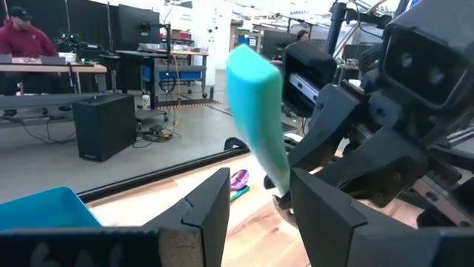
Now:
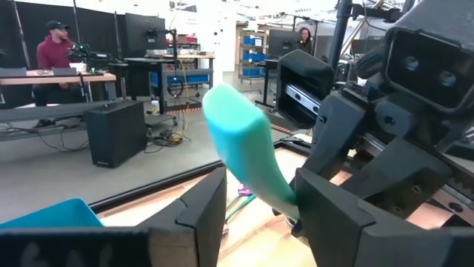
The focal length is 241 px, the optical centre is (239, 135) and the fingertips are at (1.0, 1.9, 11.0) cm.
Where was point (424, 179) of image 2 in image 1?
[404, 167]
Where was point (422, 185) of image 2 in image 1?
[402, 172]
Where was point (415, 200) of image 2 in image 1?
[395, 187]
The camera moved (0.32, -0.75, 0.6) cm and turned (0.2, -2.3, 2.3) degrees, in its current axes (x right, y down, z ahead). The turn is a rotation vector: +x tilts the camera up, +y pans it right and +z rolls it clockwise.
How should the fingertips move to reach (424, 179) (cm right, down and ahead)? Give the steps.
Same point in image 1: (404, 167)
Lens distortion: small
With the camera's turn undone = (404, 167) rotated by (-0.2, 2.3, -2.3) degrees = (420, 162)
Disparity in y = 162 - 179 = -17 px
Pixels from centre = 162 - 135 = 27 px
Depth = (focal length * move down - pixels from centre * move ahead) / disparity = (241 * (-0.75) - 27 * 0.6) / (-17) = (-180.75 - 16.2) / (-17) = -196.95 / (-17) = 11.6 cm
Right of the camera: about 9.1 cm
Down from the camera: about 2.1 cm
From the fingertips = (right, down, depth) - fingertips = (9.1, 2.1, 11.6) - (1.0, 1.9, 11.0) = (8.1, 0.2, 0.6) cm
Between the fingers? no
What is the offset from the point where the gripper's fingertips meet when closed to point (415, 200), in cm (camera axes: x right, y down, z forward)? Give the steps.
Same point in image 1: (395, 187)
Lens distortion: small
With the camera's turn undone = (395, 187) rotated by (-0.2, 2.3, -2.3) degrees = (411, 183)
Disparity in y = 183 - 200 = -17 px
Pixels from centre = 183 - 135 = 48 px
Depth = (focal length * move down - pixels from centre * move ahead) / disparity = (241 * (-0.75) - 48 * 0.6) / (-17) = (-180.75 - 28.8) / (-17) = -209.55 / (-17) = 12.3 cm
Right of the camera: about 9.1 cm
Down from the camera: about 3.4 cm
From the fingertips = (right, down, depth) - fingertips = (9.1, 3.4, 12.3) - (1.0, 1.9, 11.0) = (8.1, 1.5, 1.3) cm
Between the fingers? no
